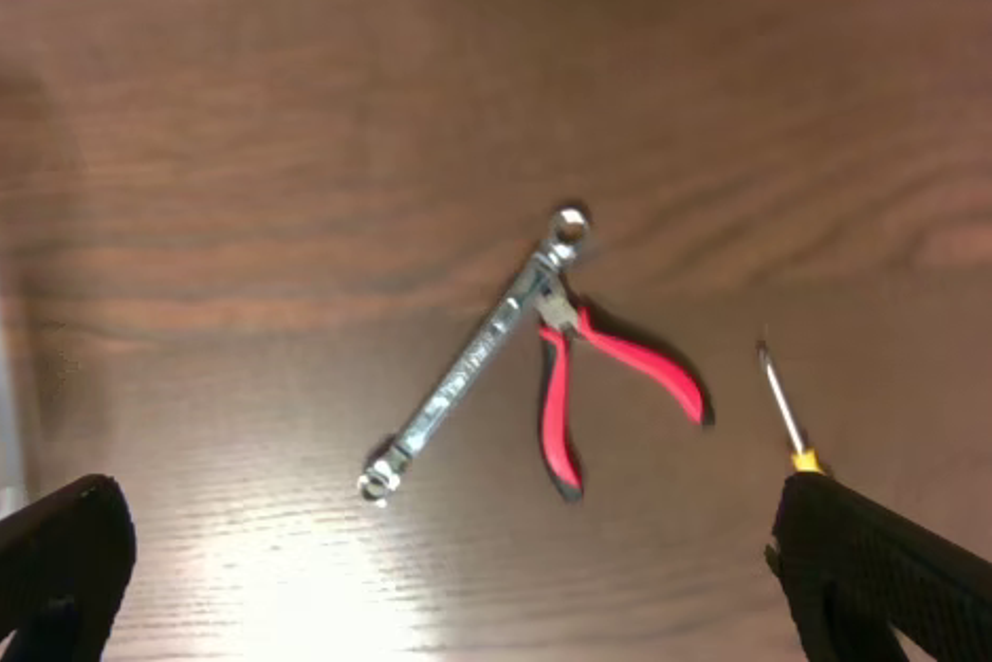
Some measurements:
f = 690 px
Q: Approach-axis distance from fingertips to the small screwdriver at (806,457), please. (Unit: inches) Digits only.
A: 7.2
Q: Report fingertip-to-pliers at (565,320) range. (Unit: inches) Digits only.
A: 8.9
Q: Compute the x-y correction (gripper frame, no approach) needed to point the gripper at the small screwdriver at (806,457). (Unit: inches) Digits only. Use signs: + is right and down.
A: [6.7, 5.4]
